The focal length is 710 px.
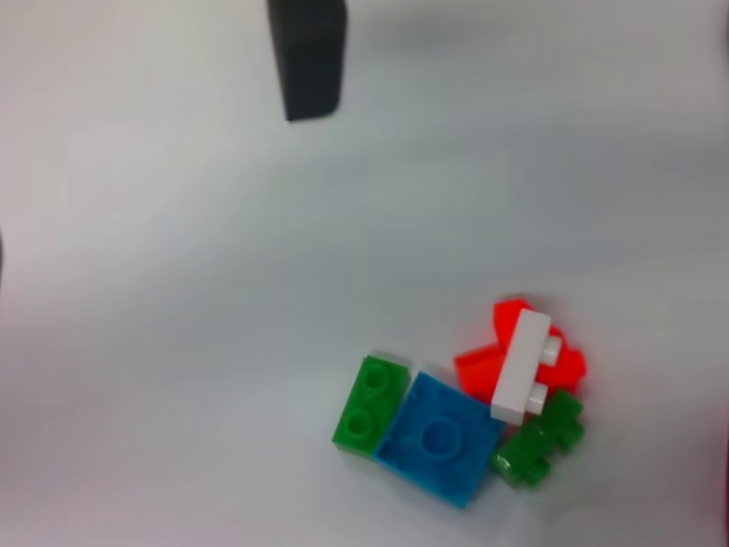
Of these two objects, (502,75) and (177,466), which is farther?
(502,75)

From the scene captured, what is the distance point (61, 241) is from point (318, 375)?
0.410 ft

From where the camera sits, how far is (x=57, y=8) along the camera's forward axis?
0.36 meters

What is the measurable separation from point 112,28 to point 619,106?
0.769ft

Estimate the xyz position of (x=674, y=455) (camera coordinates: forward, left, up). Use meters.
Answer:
(0.212, -0.092, -0.054)

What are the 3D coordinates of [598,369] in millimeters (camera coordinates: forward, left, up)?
(228, -75, -31)

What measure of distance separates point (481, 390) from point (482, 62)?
14.5 centimetres

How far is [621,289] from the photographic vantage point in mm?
239

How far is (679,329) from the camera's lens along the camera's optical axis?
0.753 ft

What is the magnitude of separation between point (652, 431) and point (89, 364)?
19.3cm

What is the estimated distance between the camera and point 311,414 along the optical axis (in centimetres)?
23.7

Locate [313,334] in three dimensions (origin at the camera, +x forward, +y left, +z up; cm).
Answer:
(25.1, 1.8, -2.2)

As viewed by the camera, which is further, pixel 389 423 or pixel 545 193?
pixel 545 193

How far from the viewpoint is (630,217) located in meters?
0.25

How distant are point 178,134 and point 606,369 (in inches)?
7.76

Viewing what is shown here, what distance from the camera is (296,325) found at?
25.4 centimetres

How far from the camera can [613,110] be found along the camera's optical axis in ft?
0.90

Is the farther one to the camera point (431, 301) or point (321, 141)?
point (321, 141)

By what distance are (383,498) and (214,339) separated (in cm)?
8.4

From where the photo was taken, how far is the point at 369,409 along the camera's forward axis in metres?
0.22

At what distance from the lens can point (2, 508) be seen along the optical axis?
0.24 metres
